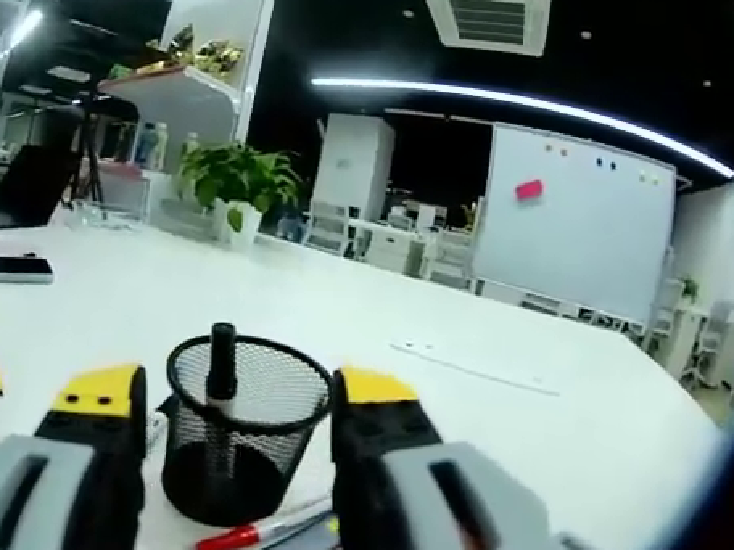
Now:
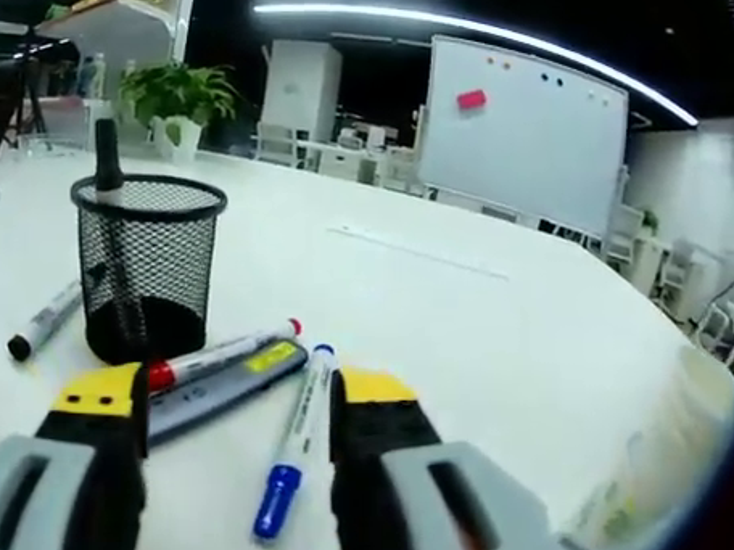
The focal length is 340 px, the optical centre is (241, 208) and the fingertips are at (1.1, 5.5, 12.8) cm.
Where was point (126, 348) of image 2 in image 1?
[209, 497]
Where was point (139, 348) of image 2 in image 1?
[223, 503]
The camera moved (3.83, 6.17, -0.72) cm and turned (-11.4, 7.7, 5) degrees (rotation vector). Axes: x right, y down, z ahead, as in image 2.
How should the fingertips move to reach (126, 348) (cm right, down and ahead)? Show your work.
Same point in image 1: (209, 497)
Lens distortion: too large to triangulate
Depth ≈ 16.8 cm
Right of the camera ≈ -6.3 cm
Down from the camera ≈ 7.7 cm
Offset = (right, down, depth) − fingertips = (-6.3, 7.7, 16.8) − (1.1, 5.5, 12.8) = (-7.4, 2.2, 4.0) cm
If I closed now, would that point be between the fingertips? no
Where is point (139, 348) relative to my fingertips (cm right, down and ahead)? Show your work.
Same point in image 1: (223, 503)
Lens distortion: too large to triangulate
Depth ≈ 17.0 cm
Right of the camera ≈ -5.6 cm
Down from the camera ≈ 7.7 cm
Offset = (right, down, depth) − fingertips = (-5.6, 7.7, 17.0) − (1.1, 5.5, 12.8) = (-6.7, 2.2, 4.2) cm
If I closed now, would that point be between the fingertips? no
